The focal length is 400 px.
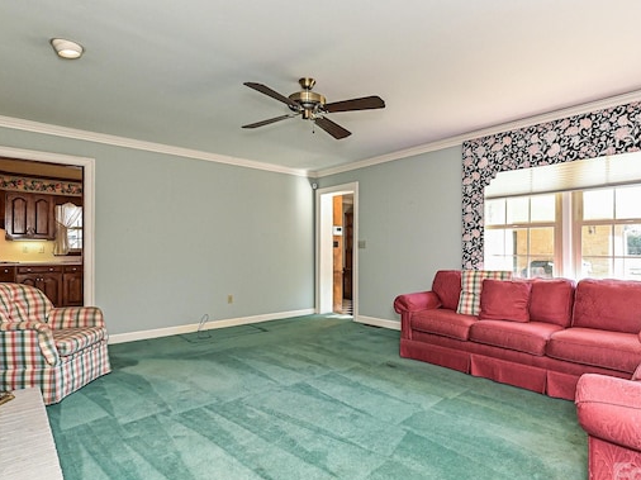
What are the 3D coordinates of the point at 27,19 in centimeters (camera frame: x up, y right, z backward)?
(131, -173, -241)

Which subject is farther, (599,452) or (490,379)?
(490,379)

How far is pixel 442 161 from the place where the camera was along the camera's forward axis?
16.2 feet

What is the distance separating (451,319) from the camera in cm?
376

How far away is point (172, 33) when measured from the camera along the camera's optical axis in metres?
2.52

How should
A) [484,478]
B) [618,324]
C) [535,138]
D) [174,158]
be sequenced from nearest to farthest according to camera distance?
[484,478]
[618,324]
[535,138]
[174,158]

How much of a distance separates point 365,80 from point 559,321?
107 inches

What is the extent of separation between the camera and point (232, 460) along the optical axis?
2.20 meters

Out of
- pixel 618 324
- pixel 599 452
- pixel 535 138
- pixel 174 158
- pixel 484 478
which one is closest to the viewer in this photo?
pixel 599 452

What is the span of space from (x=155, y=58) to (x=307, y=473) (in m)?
2.83

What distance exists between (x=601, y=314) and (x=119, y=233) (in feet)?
16.9

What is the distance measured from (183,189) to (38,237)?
3351 mm

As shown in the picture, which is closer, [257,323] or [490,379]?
[490,379]

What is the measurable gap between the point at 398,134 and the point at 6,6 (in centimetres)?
356

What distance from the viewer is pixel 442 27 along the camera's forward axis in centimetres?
237

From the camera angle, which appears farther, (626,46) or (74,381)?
(74,381)

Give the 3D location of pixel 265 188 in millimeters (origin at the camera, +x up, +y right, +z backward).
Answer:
(827, -860, -6330)

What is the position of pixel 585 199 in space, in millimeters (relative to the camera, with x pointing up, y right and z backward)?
(400, 2619, -3778)

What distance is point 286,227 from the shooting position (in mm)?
6579

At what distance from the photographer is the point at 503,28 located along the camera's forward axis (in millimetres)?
2371

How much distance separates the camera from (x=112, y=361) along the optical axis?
4120 mm

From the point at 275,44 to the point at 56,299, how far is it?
18.8 ft

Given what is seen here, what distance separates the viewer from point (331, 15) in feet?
7.48
